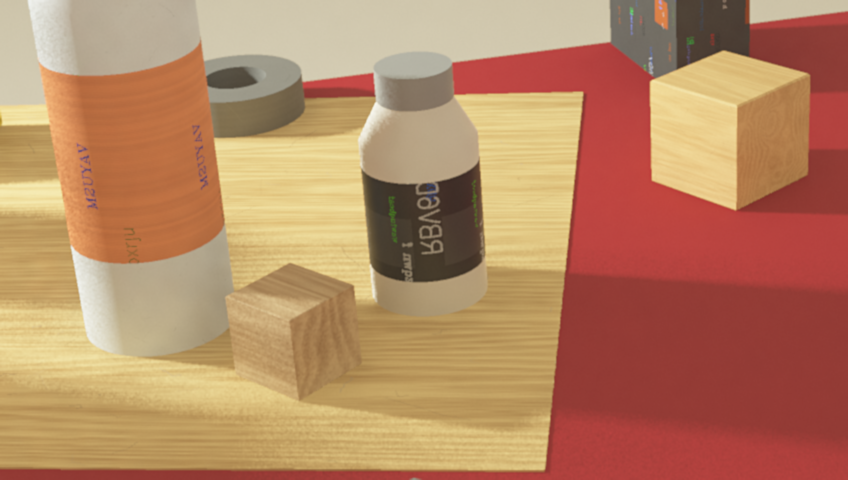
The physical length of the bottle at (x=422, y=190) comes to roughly 0.102 m.
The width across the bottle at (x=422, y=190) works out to 0.045 m.
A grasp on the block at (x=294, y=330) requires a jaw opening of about 0.047 m.
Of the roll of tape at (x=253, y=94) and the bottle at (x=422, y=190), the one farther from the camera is the roll of tape.
